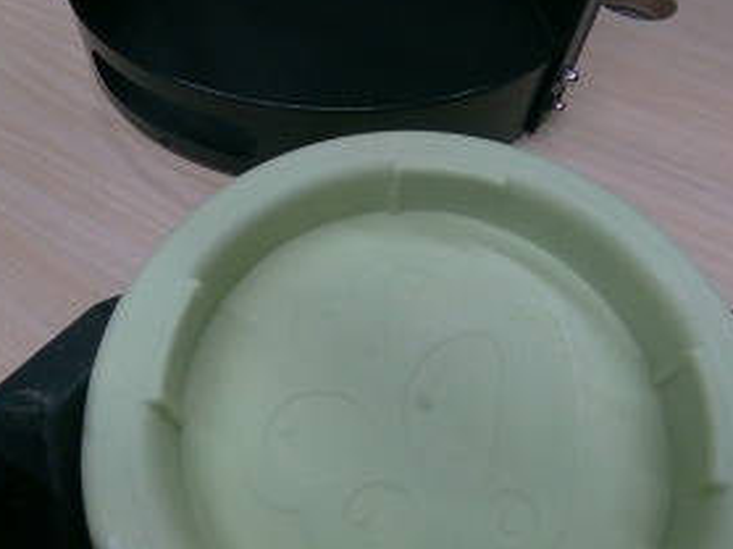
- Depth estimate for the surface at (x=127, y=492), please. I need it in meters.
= 0.061
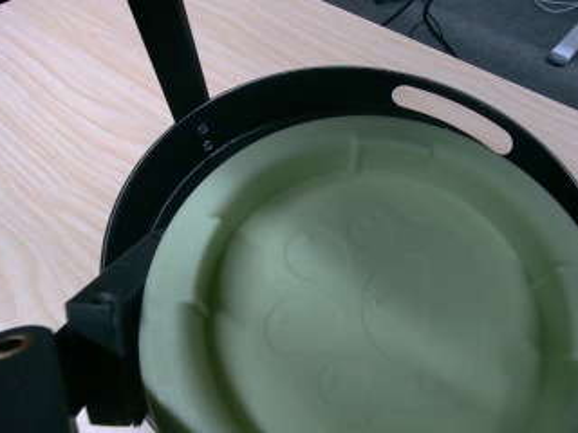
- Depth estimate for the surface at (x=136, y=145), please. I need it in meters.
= 0.287
